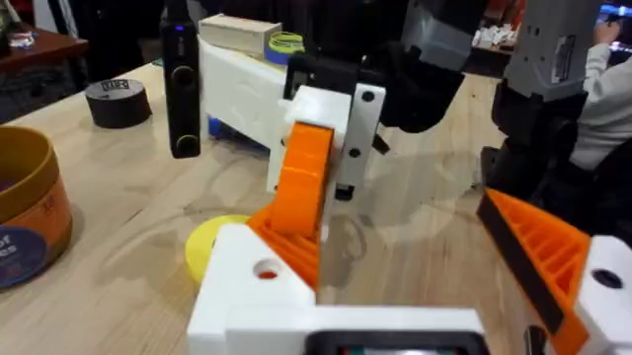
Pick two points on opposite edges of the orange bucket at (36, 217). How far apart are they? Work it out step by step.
True size ≈ 14.1 cm
Edges: (36, 131), (36, 274)
Size in pixels = 274 - 131 = 143 px
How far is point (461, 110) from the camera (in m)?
0.699
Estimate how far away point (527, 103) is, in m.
0.385
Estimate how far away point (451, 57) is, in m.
0.315
